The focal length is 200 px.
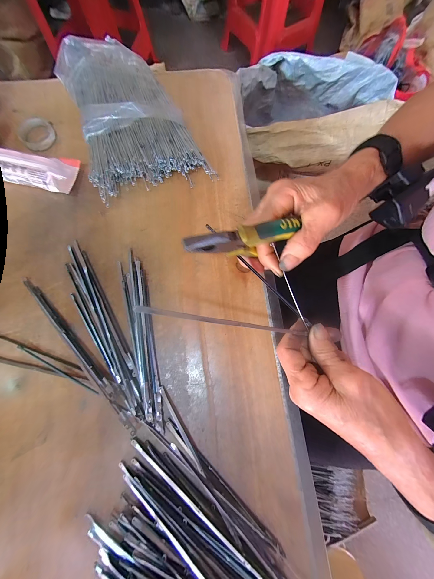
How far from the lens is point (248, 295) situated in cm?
25.1

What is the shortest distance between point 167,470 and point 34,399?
16.7 cm

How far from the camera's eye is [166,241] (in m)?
0.26

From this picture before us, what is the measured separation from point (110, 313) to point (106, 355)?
0.05 m

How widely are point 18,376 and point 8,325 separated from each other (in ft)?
0.20

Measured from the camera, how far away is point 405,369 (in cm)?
21.8

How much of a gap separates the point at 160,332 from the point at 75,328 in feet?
0.34

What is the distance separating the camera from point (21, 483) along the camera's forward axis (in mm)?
204

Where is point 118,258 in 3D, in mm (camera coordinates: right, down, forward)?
(-129, -40, 255)

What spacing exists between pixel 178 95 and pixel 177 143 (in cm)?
10.4

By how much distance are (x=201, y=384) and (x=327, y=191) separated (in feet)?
0.76

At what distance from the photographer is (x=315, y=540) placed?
0.649 ft

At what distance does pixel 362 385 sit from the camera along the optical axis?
0.16m

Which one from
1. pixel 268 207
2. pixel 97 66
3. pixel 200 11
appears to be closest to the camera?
pixel 268 207

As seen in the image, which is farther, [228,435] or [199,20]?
[199,20]

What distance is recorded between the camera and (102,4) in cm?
79.0

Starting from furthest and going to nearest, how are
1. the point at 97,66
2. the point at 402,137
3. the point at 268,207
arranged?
the point at 97,66 > the point at 402,137 > the point at 268,207

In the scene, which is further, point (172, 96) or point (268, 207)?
point (172, 96)

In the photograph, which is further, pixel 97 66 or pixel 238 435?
pixel 97 66

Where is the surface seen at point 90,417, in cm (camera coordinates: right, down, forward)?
(-14.3, 14.3, 21.9)

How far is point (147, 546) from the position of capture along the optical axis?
186 millimetres

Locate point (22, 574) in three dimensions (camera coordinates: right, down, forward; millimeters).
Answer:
(-186, 273, 187)

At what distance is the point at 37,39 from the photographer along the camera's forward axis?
916 millimetres
